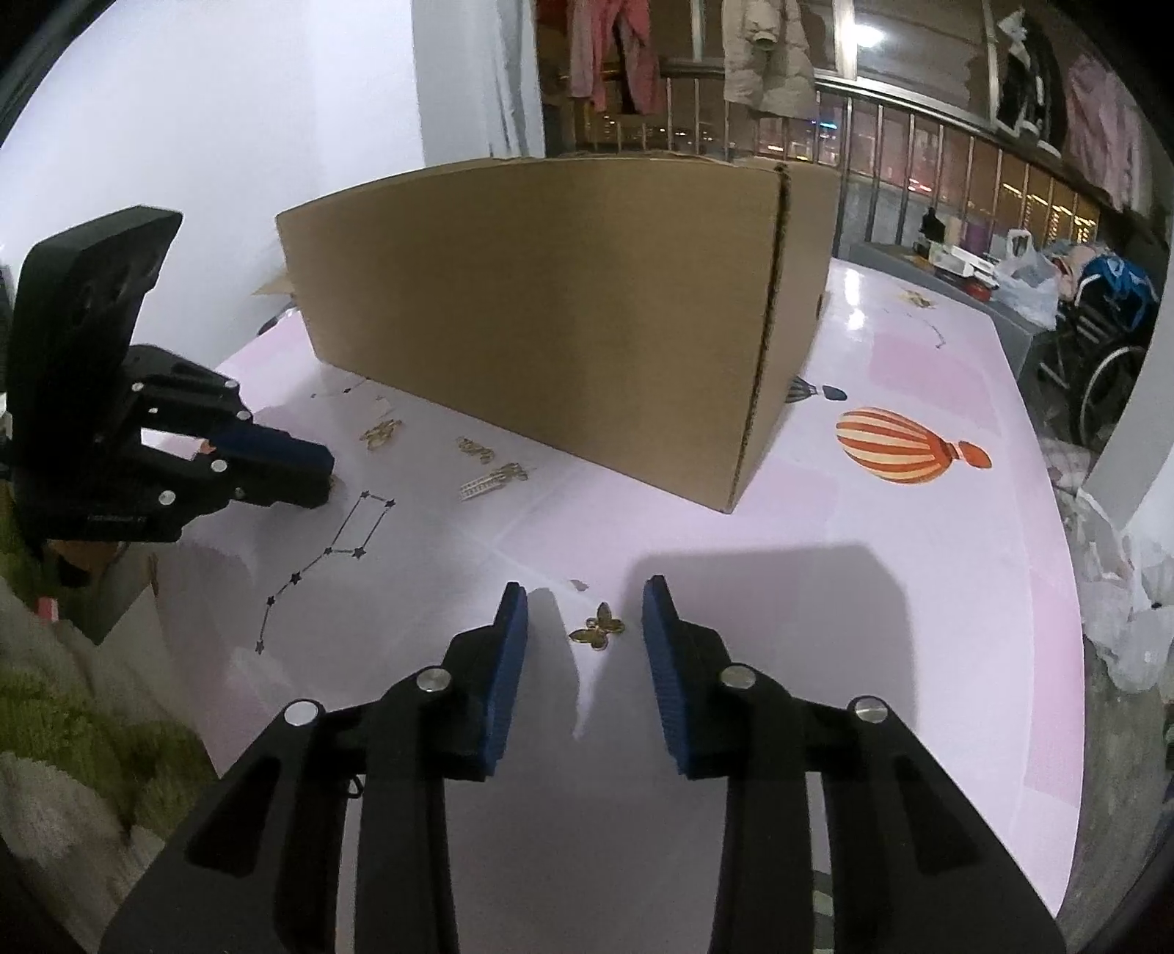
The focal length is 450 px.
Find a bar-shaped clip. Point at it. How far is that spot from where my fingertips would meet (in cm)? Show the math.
Where the fingertips would meet: at (587, 610), depth ≈ 12.9 cm
Bar-shaped clip: at (490, 481), depth ≈ 17.3 cm
Ahead = object depth − fingertip depth = 17.3 − 12.9 = 4.4 cm
Right of the fingertips ≈ -3.7 cm
Down from the fingertips ≈ -3.9 cm
Total distance = √(ahead² + right² + down²) = √(4.4² + (-3.7)² + (-3.9)²) = 6.9 cm
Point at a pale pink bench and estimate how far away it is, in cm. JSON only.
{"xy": [918, 588], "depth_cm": 12.4}
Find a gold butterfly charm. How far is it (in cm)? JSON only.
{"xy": [599, 626], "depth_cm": 12.7}
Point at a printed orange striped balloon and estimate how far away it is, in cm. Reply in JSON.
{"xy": [899, 445], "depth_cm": 17.8}
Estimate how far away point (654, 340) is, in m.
0.12
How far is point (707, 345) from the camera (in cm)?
11.6
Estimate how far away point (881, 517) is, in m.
0.15
